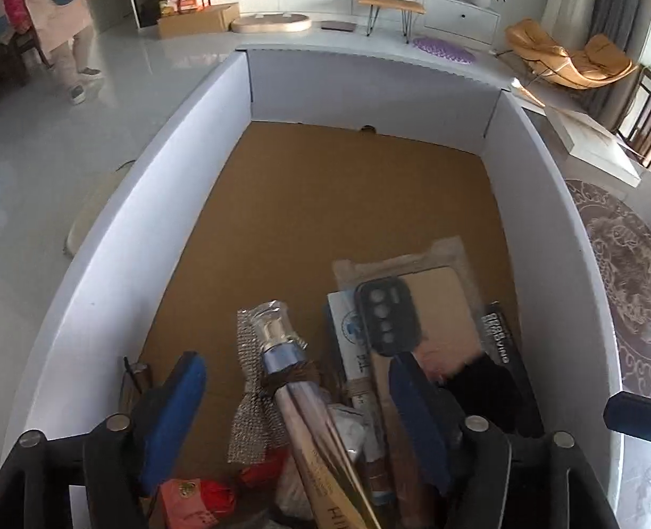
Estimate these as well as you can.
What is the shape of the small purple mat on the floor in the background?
Rounded, roughly oval

What's the camera depth reading for the white box near x=100, y=245, in inches?
5.9in

How far back from the lens is the point at x=119, y=402, in inches?
6.6in

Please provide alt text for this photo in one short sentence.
Assorted small items lie at the near end of an open box, with gripper jaws in the foreground and a room beyond.

camera to the point at x=239, y=249 distance pls
(in inches)
9.9in

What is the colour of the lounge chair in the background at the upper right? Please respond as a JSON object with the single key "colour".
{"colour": "tan"}

Say which is nearer to the lens: the point at x=210, y=229 or the point at x=286, y=145.
the point at x=210, y=229

